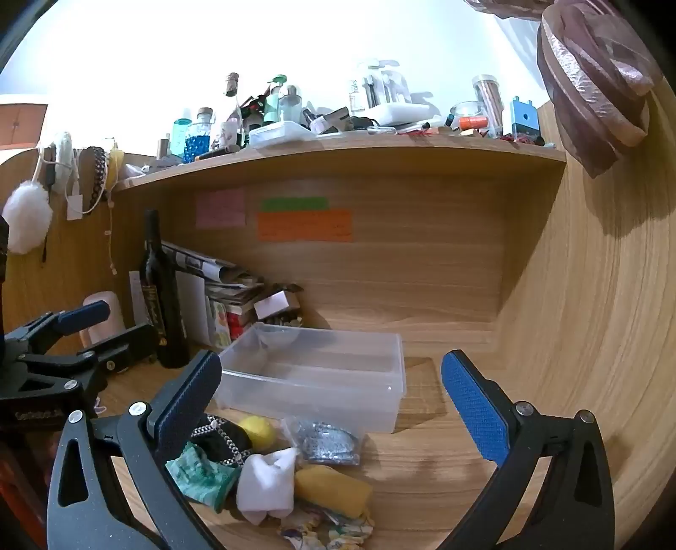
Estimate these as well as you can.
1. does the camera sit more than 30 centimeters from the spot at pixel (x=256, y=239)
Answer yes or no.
Yes
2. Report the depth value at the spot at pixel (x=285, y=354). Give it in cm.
42 centimeters
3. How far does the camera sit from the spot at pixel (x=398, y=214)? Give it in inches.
17 inches
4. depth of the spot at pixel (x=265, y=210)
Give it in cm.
48 centimeters
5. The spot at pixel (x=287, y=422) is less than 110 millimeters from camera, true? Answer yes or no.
No
